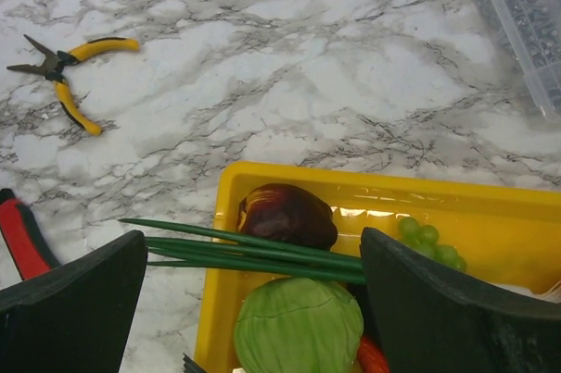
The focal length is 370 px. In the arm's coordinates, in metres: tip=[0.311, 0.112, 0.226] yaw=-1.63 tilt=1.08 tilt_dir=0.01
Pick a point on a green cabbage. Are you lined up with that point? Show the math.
Green cabbage: pixel (298, 330)
Going straight down, the gripper lands at: (280, 251)
Gap right in the image: about 0.012 m
Gap up in the image: about -0.054 m
Image right, in the arm's axes = (cos(yaw), sin(yaw)) = (cos(-1.63), sin(-1.63)) = (-0.059, -0.998)
Image up, in the arm's axes = (-sin(yaw), cos(yaw)) = (0.998, -0.059)
Move = gap right * image right + gap up * image up = 0.012 * (-0.059, -0.998) + (-0.054) * (0.998, -0.059) = (-0.055, -0.009) m
Target = tip + move = (0.311, 0.112) + (-0.055, -0.009) = (0.256, 0.103) m
Distance to move = sqrt((-0.055)^2 + (-0.009)^2) = 0.056 m
Lined up (within 0.02 m)? 0.056 >= 0.02, so no
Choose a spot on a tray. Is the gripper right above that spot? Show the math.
Tray: pixel (503, 230)
Going straight down, the gripper lands at: (280, 251)
Gap right in the image: about 0.198 m
Gap up in the image: about 0.020 m
Image right, in the arm's axes = (cos(yaw), sin(yaw)) = (cos(-1.63), sin(-1.63)) = (-0.059, -0.998)
Image up, in the arm's axes = (-sin(yaw), cos(yaw)) = (0.998, -0.059)
Move = gap right * image right + gap up * image up = 0.198 * (-0.059, -0.998) + 0.020 * (0.998, -0.059) = (0.008, -0.199) m
Target = tip + move = (0.311, 0.112) + (0.008, -0.199) = (0.319, -0.087) m
Distance to move = sqrt(0.008^2 + (-0.199)^2) = 0.199 m
Lined up (within 0.02 m)? 0.199 >= 0.02, so no
